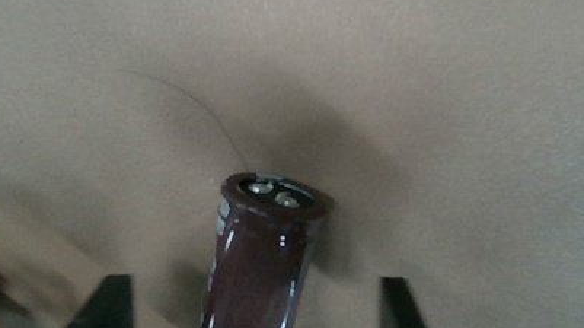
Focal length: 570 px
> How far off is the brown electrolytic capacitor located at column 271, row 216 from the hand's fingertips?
0.040 m
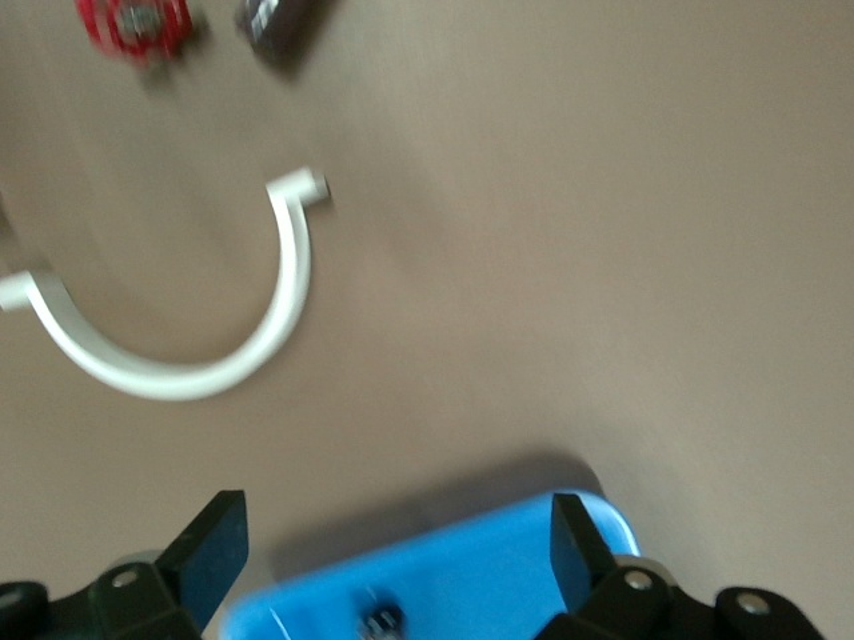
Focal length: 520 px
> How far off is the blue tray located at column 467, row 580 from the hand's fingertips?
0.198 m
